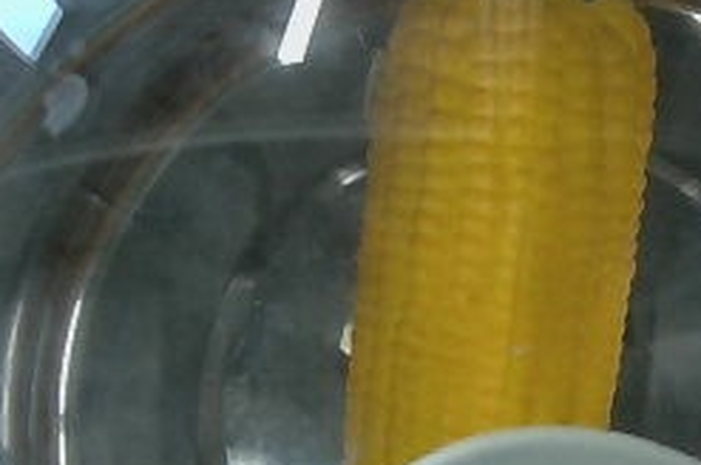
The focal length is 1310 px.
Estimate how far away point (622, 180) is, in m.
0.23
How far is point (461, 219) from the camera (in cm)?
22.3
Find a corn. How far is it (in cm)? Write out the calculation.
Location: (506, 242)
Endpoints: (363, 229), (637, 252)
Size in pixels = sqrt((637 - 363)**2 + (252 - 229)**2) = 275 px
Physical size ~ 4.9 cm
Depth = focal length * physical size / size in pixels = 1310 * 4.9 / 275 = 23.3 cm
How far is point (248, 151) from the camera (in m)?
0.26
